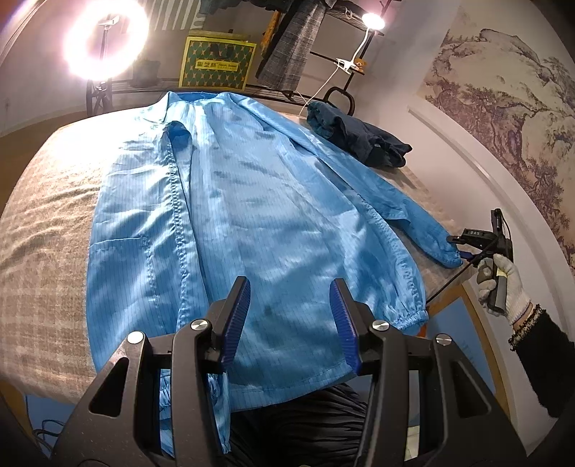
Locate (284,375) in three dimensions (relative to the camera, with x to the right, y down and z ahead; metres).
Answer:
(-0.003, 0.140, 0.177)

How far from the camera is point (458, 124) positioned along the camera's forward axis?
0.869 meters

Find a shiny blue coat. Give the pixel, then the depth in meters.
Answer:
[252, 215], 0.302 meters

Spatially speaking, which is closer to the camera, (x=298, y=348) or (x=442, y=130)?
(x=298, y=348)

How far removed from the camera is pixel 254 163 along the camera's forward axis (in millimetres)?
387

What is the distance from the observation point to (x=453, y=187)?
0.983 metres

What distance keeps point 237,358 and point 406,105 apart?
1.634 meters

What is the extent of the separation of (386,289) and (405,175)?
1.765 ft

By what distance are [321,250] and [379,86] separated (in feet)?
5.562

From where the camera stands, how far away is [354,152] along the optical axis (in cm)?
58.1

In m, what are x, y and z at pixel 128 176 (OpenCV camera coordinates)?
(-0.237, -0.076, 0.263)

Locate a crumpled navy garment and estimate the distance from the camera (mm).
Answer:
[363, 138], 567 mm

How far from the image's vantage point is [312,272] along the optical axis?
10.79 inches

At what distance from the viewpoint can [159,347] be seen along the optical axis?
6.4 centimetres

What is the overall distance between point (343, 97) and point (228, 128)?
1225 mm

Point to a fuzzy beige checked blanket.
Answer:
(47, 215)

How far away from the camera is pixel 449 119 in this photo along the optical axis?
0.913 metres

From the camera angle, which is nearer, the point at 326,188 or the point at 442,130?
the point at 326,188

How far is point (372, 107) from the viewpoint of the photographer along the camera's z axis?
4.861 ft

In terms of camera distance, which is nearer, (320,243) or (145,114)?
(320,243)
